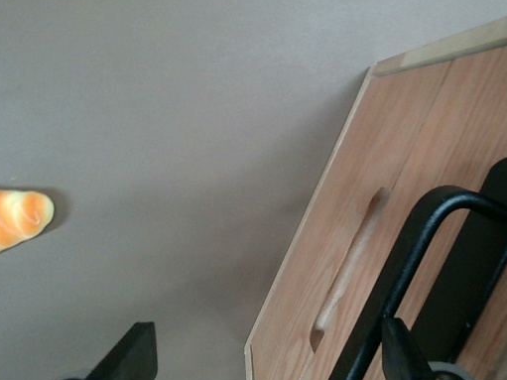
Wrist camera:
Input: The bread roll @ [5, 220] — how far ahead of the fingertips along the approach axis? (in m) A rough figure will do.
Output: 0.16
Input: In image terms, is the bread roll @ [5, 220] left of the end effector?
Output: yes
